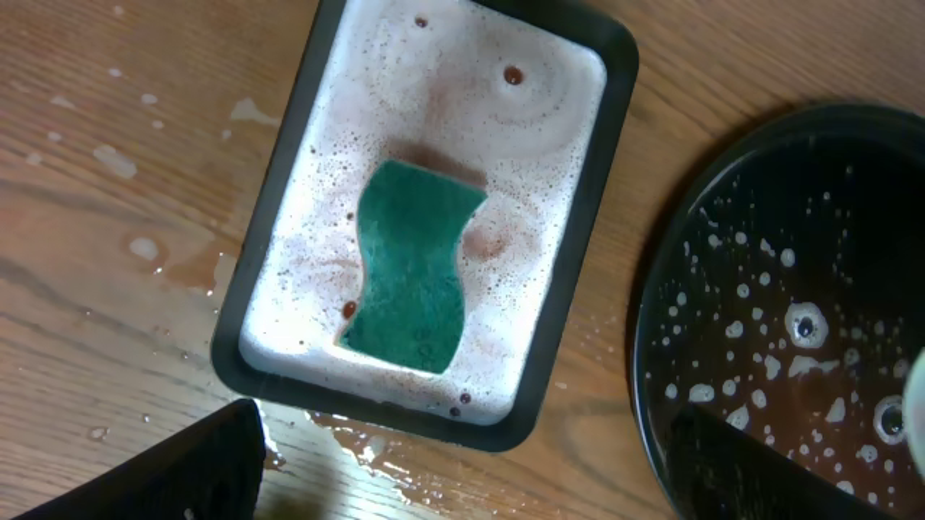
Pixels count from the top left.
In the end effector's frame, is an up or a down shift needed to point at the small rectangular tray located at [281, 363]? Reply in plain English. For pointing at the small rectangular tray located at [281, 363], the required vertical shift in the end effector's frame is down.
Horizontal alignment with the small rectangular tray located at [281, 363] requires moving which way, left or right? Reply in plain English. In the photo, the small rectangular tray located at [281, 363] is found to the left of the gripper.
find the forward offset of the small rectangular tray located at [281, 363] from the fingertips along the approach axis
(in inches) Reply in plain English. Along the tool axis, the small rectangular tray located at [281, 363] sits beyond the tool tip by 6.0 in.
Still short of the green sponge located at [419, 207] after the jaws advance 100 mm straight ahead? Yes
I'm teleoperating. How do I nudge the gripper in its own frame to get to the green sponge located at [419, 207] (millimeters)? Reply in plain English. In the end effector's frame, the offset from the fingertips to the green sponge located at [419, 207] is 27 mm to the left, 21 mm down and 191 mm forward.
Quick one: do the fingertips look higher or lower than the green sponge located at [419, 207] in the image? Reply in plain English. The fingertips are lower in the image.
